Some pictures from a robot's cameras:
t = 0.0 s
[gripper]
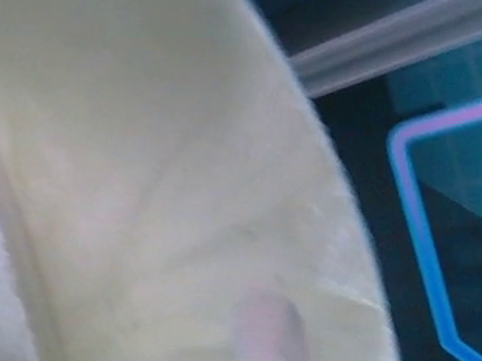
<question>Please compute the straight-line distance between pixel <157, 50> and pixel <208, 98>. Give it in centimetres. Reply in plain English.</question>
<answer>Straight-line distance, pixel <157, 50> to pixel <208, 98>: 2.0 centimeters.</answer>
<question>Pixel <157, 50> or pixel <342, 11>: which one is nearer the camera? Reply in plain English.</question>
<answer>Comparing pixel <157, 50> and pixel <342, 11>, the smaller distance from the camera belongs to pixel <157, 50>.</answer>
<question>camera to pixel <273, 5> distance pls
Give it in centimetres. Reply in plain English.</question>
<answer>Pixel <273, 5> lies at roughly 37.8 centimeters from the camera.</answer>
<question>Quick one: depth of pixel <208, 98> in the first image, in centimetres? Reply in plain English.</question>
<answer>From the lens, pixel <208, 98> in the first image is about 17.5 centimeters away.</answer>
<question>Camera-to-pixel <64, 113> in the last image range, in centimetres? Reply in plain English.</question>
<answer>Pixel <64, 113> in the last image lies at roughly 19.1 centimeters from the camera.</answer>
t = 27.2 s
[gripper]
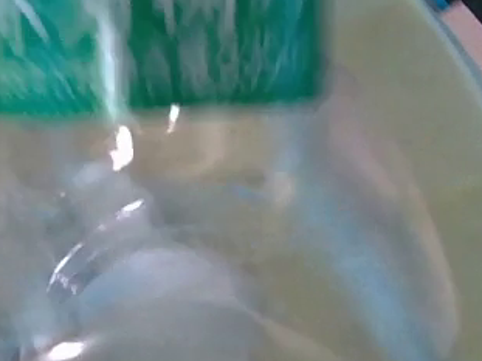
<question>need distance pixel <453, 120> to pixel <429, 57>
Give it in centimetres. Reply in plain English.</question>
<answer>A string stretched from pixel <453, 120> to pixel <429, 57> would measure 1.5 centimeters.</answer>
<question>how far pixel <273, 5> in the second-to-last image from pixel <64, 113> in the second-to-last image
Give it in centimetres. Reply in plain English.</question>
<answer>The straight-line distance between pixel <273, 5> in the second-to-last image and pixel <64, 113> in the second-to-last image is 21.8 centimeters.</answer>
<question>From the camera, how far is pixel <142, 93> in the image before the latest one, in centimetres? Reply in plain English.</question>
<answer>In camera coordinates, pixel <142, 93> in the image before the latest one has a depth of 18.0 centimeters.</answer>
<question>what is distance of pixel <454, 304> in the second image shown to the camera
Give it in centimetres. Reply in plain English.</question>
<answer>The camera is separated from pixel <454, 304> in the second image shown by 14.1 centimeters.</answer>
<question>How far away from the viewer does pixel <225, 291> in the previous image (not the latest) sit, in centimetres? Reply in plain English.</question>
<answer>Pixel <225, 291> in the previous image (not the latest) sits 20.3 centimeters from the camera.</answer>
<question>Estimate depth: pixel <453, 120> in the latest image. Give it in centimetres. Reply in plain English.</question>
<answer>Along the camera's viewing axis, pixel <453, 120> in the latest image is 13.9 centimeters out.</answer>
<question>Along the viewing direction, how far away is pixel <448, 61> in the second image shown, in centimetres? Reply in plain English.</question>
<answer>Relative to the camera, pixel <448, 61> in the second image shown sits at a depth of 13.7 centimeters.</answer>
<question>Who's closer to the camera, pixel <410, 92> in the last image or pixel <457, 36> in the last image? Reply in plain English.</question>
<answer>Looking at pixel <410, 92> in the last image and pixel <457, 36> in the last image, what sits nearer the lens is pixel <410, 92> in the last image.</answer>
